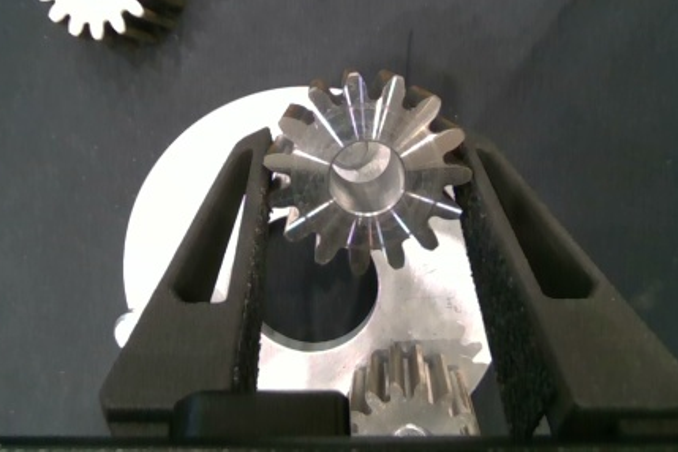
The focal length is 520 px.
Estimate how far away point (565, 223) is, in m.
0.17
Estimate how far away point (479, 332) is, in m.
0.17
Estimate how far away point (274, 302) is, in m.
0.19
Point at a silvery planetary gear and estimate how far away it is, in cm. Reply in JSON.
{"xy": [356, 157], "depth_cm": 10.4}
